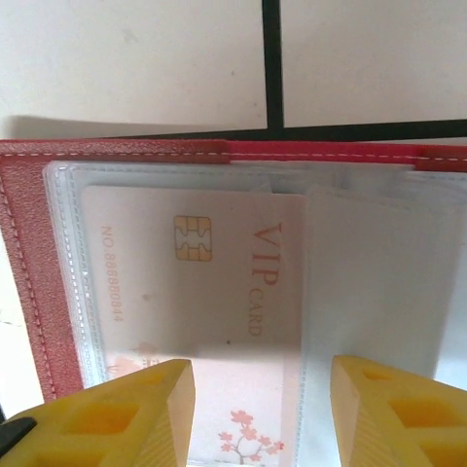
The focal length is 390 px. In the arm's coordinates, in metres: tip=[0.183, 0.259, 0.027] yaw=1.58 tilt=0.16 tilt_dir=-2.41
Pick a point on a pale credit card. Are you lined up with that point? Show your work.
Pale credit card: at (205, 292)
Where the gripper would land: (265, 356)
Gap right in the image ≈ -0.015 m
Gap up in the image ≈ 0.019 m
Image right, in the arm's axes = (cos(yaw), sin(yaw)) = (cos(1.58), sin(1.58)) = (-0.009, 1.000)
Image up, in the arm's axes = (-sin(yaw), cos(yaw)) = (-1.000, -0.009)
Move = gap right × image right + gap up × image up = -0.015 × (-0.009, 1.000) + 0.019 × (-1.000, -0.009) = (-0.019, -0.015) m
Goal = tip + move = (0.183, 0.259) + (-0.019, -0.015) = (0.164, 0.244) m
Distance to move = √((-0.019)² + (-0.015)²) = 0.024 m
Lined up (within 0.02 m)? 0.024 ≥ 0.02, so no
